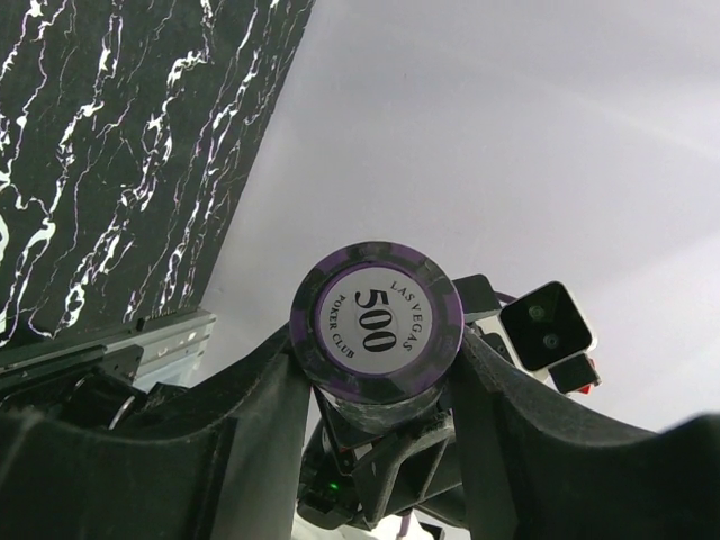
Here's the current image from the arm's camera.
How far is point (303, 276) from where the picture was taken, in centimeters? 74.4
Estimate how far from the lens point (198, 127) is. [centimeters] 52.8
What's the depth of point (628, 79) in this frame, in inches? 26.3
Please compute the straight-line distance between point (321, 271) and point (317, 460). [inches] 10.0
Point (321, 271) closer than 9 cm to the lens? no
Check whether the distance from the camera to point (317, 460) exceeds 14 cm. yes
